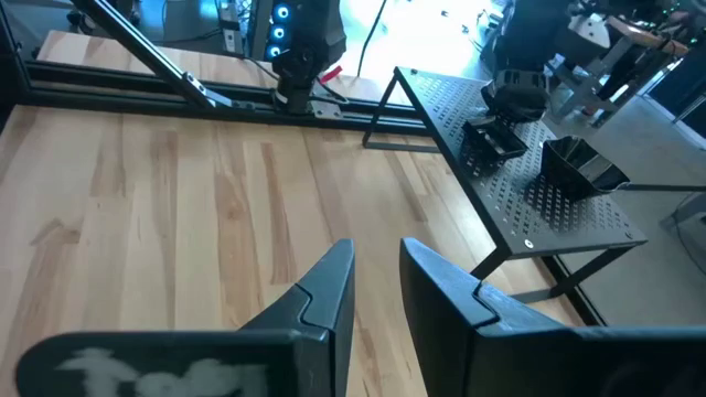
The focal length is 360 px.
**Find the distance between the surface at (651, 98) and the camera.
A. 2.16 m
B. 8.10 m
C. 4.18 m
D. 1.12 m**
C

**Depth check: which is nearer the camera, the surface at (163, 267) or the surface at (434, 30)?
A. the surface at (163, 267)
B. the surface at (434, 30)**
A

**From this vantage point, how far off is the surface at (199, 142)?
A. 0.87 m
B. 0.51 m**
B

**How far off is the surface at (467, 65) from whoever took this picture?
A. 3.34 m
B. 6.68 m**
A

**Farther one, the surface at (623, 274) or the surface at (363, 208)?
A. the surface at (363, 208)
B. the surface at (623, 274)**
B

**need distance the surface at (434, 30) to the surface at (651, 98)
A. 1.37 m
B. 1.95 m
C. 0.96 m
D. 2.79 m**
D

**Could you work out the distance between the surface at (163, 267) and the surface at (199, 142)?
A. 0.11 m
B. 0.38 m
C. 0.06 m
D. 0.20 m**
D

